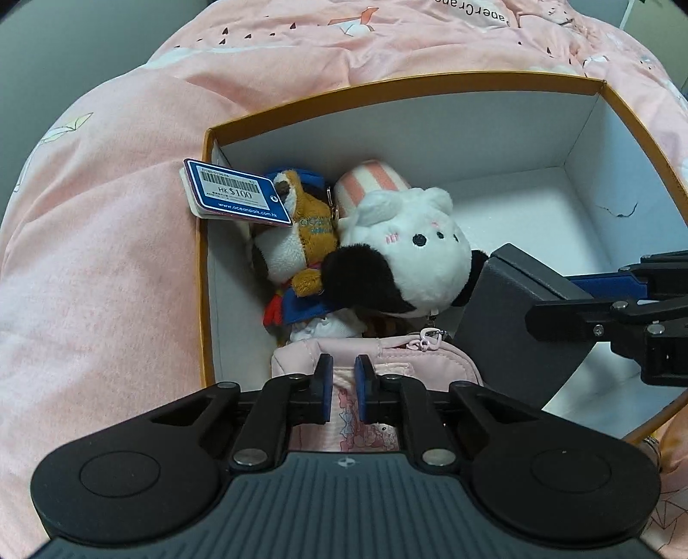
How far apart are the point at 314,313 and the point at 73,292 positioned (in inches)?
5.20

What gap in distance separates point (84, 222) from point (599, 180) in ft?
1.259

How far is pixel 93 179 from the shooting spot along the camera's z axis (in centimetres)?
15.2

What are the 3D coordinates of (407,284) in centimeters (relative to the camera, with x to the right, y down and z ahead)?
(3.4, -0.1, 17.2)

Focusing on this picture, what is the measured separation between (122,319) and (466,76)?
23.3 cm

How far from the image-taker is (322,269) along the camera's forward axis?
0.171 meters

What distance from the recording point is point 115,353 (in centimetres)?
10.5

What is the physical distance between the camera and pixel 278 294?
0.661ft

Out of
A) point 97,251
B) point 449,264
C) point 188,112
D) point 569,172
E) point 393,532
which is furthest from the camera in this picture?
point 569,172

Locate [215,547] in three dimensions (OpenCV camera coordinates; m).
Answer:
(-0.020, 0.040, 0.034)

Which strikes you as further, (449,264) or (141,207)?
(449,264)

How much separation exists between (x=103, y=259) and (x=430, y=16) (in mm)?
616

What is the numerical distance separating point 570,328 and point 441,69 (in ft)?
0.952

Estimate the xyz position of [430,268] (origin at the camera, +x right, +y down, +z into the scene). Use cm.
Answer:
(4.7, -1.0, 17.1)

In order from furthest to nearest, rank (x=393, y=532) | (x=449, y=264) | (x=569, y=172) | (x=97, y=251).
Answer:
(x=569, y=172) → (x=449, y=264) → (x=97, y=251) → (x=393, y=532)

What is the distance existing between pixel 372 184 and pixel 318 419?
0.503ft

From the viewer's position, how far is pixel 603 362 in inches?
7.52

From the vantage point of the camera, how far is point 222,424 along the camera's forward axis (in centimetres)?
7.9

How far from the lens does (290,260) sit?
17.8 cm

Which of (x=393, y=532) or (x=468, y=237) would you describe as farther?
(x=468, y=237)

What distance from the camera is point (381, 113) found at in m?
0.184

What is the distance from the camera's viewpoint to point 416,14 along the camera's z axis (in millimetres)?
401

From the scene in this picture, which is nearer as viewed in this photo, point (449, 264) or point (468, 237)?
point (449, 264)
